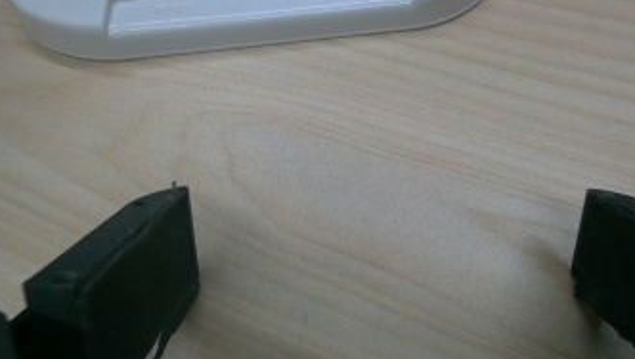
Of the spot at (394, 212) and the spot at (356, 37), the one with the larger depth is the spot at (356, 37).
Checking the spot at (339, 165) against the spot at (96, 65), the one with less depth is the spot at (339, 165).
Looking through the camera, the spot at (253, 20) is about 12.7cm away.
